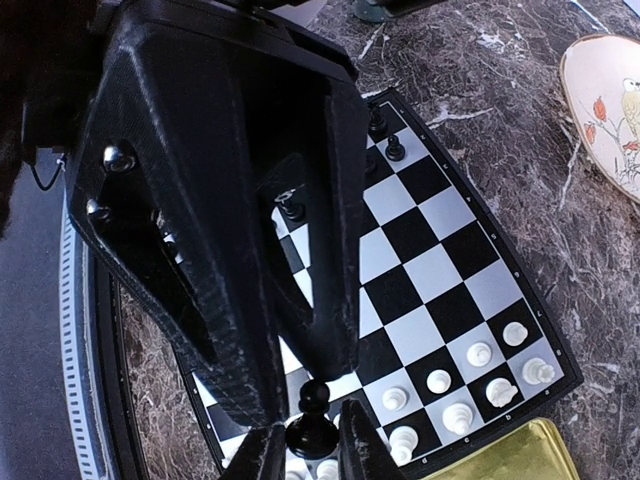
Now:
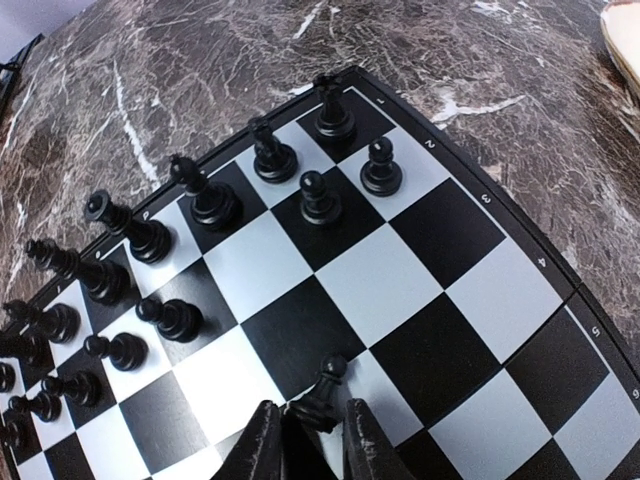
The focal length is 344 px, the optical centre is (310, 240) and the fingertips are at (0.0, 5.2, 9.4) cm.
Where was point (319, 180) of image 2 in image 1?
[366, 152]
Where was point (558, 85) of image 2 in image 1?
[520, 101]
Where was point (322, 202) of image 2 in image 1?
[367, 161]
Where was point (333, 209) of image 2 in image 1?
[371, 165]
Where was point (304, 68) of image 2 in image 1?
[364, 82]
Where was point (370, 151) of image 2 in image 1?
[388, 141]
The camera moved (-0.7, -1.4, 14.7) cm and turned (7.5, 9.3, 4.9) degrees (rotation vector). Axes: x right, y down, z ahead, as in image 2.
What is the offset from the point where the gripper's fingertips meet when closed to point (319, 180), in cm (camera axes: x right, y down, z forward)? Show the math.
Match in image 1: (366, 152)
Lens distortion: too large to triangulate
Depth by eye ~ 10.6 cm
Right of the camera = (x - centre x) * depth / focal length = (319 - 310) * 10.6 / 344 = 0.3 cm
Down from the camera = (y - centre y) * depth / focal length = (180 - 240) * 10.6 / 344 = -1.8 cm
From the fingertips = (right, down, depth) - fingertips = (0.3, -1.8, 10.6) - (0.0, 5.2, 9.4) = (0.3, -7.0, 1.2) cm
Is that point where the fingertips would close? no
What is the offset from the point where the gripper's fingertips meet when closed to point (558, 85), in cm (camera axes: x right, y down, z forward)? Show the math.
Match in image 1: (520, 101)
Lens distortion: too large to triangulate
Depth by eye ~ 14.8 cm
Right of the camera ~ 14.3 cm
Down from the camera ~ -8.9 cm
From the fingertips = (right, down, depth) - fingertips = (14.3, -8.9, 14.8) - (0.0, 5.2, 9.4) = (14.3, -14.1, 5.4) cm
Is that point where the fingertips would close? no
